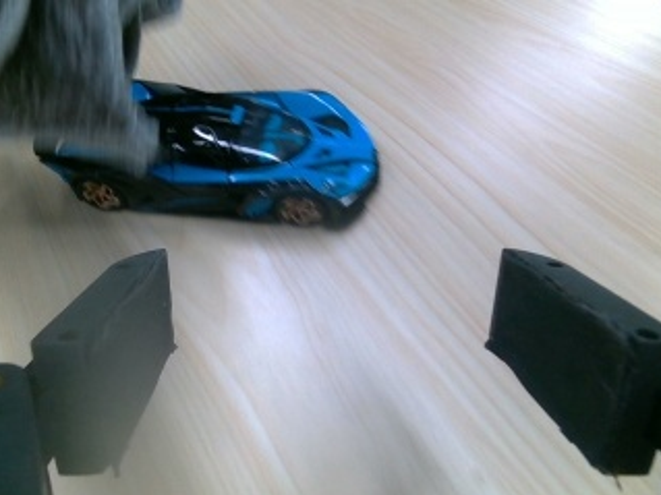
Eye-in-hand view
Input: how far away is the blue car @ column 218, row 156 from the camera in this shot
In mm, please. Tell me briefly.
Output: The camera is 187 mm from the blue car @ column 218, row 156.
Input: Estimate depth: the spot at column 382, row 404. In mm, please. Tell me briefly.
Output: Looks like 156 mm.
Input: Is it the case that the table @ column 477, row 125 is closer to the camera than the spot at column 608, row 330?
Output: No
